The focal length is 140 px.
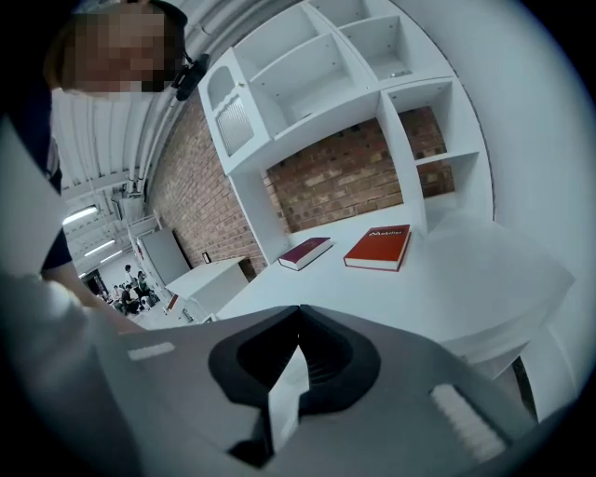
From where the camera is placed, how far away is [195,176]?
3.803ft

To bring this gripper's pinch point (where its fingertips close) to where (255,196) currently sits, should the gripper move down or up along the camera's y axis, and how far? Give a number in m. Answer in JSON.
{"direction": "up", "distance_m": 0.263}

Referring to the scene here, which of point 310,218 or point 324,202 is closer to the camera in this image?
point 324,202

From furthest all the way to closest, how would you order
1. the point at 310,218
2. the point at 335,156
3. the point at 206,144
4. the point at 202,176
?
the point at 202,176 > the point at 206,144 > the point at 310,218 > the point at 335,156

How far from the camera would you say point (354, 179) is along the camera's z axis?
0.672m

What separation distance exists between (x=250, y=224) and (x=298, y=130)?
462 mm

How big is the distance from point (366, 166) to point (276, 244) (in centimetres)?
63.5

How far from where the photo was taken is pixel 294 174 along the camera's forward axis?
2.586 ft

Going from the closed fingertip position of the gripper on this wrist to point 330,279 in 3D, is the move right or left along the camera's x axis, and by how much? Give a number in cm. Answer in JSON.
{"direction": "right", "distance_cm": 9.9}

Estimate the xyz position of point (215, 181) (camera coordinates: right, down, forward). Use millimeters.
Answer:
(-727, -462, 1063)

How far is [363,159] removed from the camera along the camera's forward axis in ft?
2.019

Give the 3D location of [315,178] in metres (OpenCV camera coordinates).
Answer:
(0.084, -0.315, 0.751)

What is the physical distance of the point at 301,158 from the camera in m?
0.736

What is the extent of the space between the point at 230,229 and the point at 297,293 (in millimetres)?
1033

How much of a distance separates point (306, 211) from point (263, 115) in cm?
55.2

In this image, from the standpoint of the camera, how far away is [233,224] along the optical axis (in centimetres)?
115.9

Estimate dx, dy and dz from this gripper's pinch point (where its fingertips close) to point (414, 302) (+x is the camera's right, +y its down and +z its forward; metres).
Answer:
(0.231, 0.079, 0.107)

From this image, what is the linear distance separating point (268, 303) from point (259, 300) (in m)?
0.052

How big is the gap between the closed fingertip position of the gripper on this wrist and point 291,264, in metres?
0.454

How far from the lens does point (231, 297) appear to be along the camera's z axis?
3.298 ft

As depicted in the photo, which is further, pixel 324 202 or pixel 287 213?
pixel 287 213

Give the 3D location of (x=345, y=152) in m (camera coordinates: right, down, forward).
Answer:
(0.232, -0.418, 0.635)

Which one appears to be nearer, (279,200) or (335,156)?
(335,156)

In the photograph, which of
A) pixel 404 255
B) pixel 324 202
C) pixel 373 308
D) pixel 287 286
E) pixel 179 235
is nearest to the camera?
pixel 373 308

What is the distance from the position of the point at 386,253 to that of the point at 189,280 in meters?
1.584

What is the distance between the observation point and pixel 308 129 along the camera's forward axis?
0.463 m

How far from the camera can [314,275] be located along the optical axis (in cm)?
47.3
